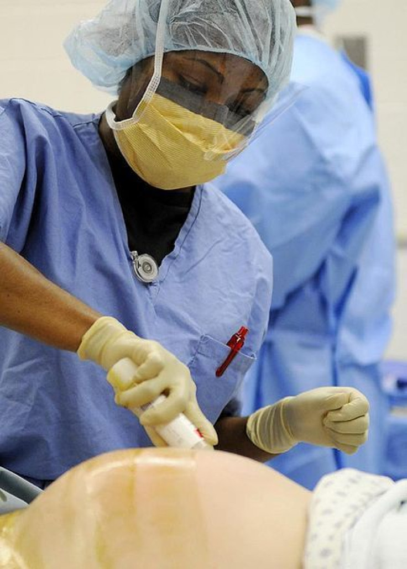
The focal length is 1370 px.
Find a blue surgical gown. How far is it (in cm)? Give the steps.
Location: (322, 250)
Edges: (314, 38), (325, 472)
Span in pixels = √((325 − 314)² + (472 − 38)²) = 434 px
True span ≈ 76.5 cm
Depth = focal length × true span ÷ span in pixels = 1370 × 76.5 ÷ 434 = 241.5 cm
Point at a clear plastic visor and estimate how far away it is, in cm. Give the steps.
Location: (198, 96)
Edges: (121, 83), (260, 108)
Span in pixels = √((260 − 121)² + (108 − 83)²) = 141 px
True span ≈ 16.9 cm
Depth = focal length × true span ÷ span in pixels = 1370 × 16.9 ÷ 141 = 164.2 cm
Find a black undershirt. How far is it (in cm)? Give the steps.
Location: (149, 211)
Edges: (116, 157), (172, 249)
Span in pixels = √((172 − 116)² + (249 − 157)²) = 108 px
True span ≈ 13.3 cm
Depth = focal length × true span ÷ span in pixels = 1370 × 13.3 ÷ 108 = 168.7 cm
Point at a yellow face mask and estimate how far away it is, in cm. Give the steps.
Location: (174, 144)
Edges: (109, 126), (229, 155)
Span in pixels = √((229 − 109)² + (155 − 126)²) = 123 px
True span ≈ 14.8 cm
Depth = focal length × true span ÷ span in pixels = 1370 × 14.8 ÷ 123 = 164.8 cm
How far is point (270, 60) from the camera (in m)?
1.685
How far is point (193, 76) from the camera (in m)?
1.631
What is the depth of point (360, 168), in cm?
240.7
